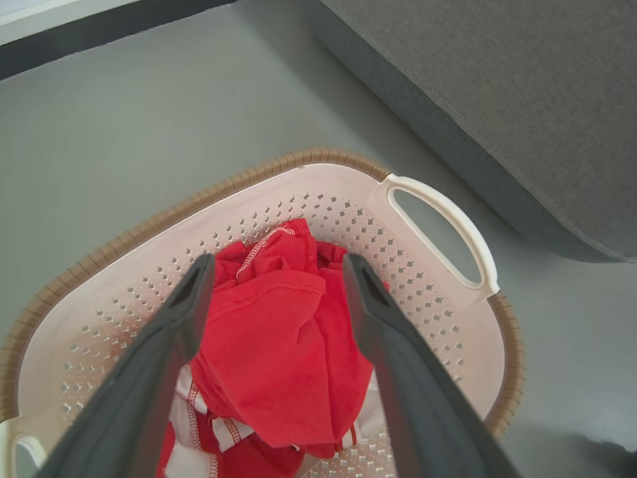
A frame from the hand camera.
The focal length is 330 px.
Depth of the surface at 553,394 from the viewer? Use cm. Roughly 38.7 cm.
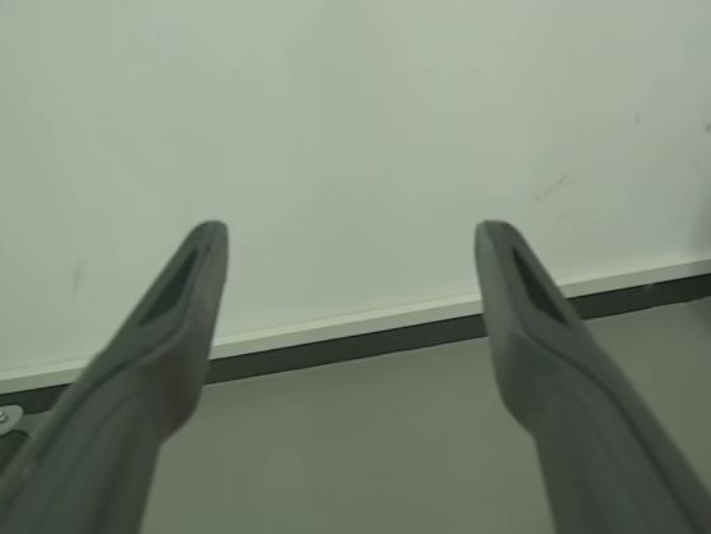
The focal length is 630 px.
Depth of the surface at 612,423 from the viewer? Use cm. Roughly 7.6 cm.
